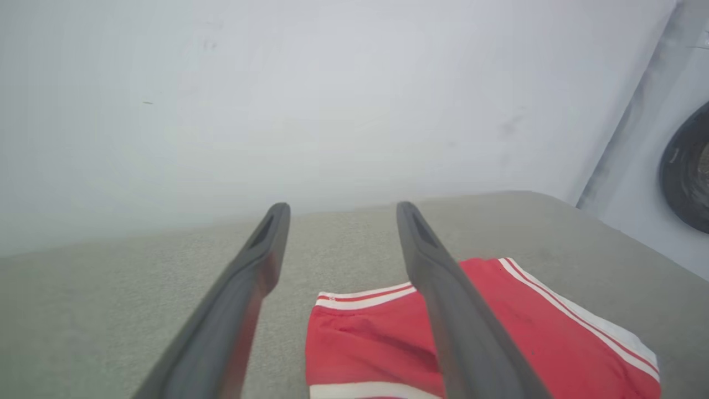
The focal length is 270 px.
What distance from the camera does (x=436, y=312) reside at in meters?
0.069

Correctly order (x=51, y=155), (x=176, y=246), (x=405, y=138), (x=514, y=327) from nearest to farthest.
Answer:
(x=514, y=327)
(x=176, y=246)
(x=51, y=155)
(x=405, y=138)

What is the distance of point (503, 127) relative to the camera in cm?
73.3

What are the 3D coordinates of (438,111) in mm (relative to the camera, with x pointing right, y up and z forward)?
(203, 188, 636)

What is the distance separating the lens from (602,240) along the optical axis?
468 mm

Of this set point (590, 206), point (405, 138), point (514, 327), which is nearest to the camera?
point (514, 327)

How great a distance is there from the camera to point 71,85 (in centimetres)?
38.5

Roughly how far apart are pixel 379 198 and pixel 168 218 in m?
0.462

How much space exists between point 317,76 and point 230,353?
0.518 metres

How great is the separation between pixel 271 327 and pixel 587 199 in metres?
1.250

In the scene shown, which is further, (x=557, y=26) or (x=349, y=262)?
(x=557, y=26)

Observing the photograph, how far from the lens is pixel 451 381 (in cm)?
5.9

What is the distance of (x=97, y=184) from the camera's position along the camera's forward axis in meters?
0.457

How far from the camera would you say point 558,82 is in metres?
0.731

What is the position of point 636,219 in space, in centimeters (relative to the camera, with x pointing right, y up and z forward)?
(96.0, -9.8, 86.4)

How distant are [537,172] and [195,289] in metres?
0.986

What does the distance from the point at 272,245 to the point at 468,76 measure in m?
0.675

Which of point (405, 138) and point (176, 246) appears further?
point (405, 138)

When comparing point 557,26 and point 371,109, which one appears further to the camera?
point 557,26

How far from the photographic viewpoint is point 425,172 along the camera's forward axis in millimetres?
708

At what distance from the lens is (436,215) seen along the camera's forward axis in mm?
486

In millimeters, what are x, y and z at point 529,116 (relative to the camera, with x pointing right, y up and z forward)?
(499, 209, 749)

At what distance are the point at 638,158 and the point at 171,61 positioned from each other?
1297mm
